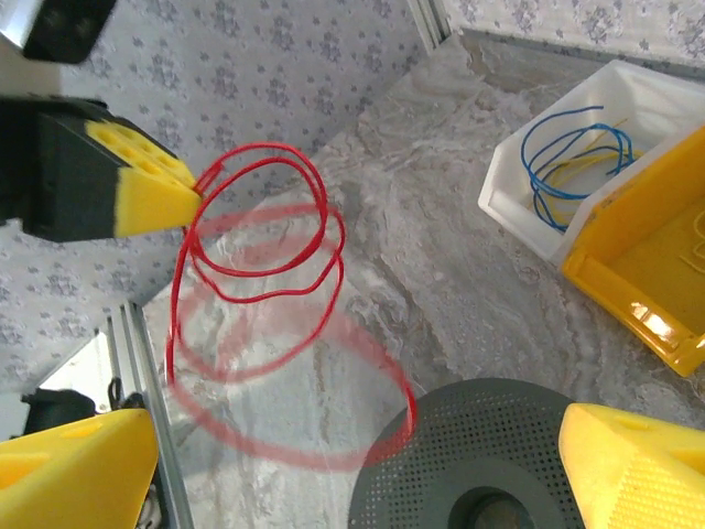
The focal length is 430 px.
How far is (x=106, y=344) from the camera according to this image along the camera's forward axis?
2.319ft

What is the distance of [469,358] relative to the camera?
401 mm

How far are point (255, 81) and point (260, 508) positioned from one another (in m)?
0.59

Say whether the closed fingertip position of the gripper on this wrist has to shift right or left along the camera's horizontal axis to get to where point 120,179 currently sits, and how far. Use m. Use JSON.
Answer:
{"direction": "left", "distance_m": 0.108}

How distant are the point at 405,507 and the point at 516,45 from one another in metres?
0.63

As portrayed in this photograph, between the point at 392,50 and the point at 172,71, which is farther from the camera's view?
the point at 392,50

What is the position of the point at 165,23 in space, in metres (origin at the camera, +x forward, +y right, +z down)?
(0.578, -0.255, -0.327)

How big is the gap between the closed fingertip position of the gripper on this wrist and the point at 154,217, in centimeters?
16.4

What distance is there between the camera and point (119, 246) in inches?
27.52

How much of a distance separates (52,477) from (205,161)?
0.69 m

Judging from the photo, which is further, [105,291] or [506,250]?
[105,291]

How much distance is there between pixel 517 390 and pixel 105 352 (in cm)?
65.6

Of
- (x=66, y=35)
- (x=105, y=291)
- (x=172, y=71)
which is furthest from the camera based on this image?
(x=105, y=291)

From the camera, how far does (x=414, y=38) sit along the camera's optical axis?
774 mm

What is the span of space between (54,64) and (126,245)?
546 millimetres

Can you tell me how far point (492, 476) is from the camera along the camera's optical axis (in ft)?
0.91

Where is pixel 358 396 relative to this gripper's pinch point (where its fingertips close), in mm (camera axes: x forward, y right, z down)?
(341, 4, 97)

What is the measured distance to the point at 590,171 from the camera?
440 millimetres

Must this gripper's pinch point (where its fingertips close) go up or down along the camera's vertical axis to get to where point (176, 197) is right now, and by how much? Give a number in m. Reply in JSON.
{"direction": "up", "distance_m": 0.069}

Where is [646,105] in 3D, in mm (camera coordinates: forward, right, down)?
(404, 277, -152)

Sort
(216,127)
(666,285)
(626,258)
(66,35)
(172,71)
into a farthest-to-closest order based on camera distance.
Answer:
(216,127) → (172,71) → (626,258) → (666,285) → (66,35)

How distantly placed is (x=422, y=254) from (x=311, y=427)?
224 millimetres

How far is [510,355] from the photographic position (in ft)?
1.26

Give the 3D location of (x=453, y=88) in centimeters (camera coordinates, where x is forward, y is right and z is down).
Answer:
(64.3, 14.9, -26.5)

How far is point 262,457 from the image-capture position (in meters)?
0.45

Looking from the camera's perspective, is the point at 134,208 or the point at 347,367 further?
the point at 347,367

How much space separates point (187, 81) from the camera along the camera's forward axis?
2.053 feet
